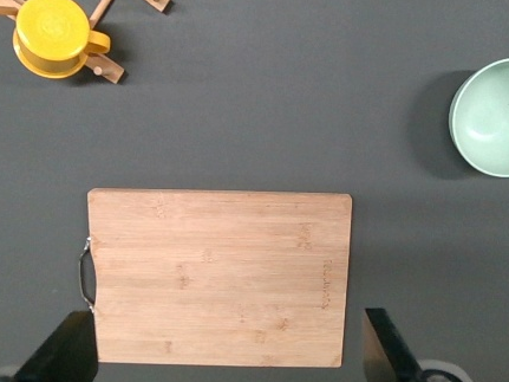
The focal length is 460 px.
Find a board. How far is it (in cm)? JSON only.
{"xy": [215, 278], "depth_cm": 59.2}
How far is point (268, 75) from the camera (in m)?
0.56
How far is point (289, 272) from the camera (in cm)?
59.0
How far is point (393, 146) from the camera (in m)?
0.57
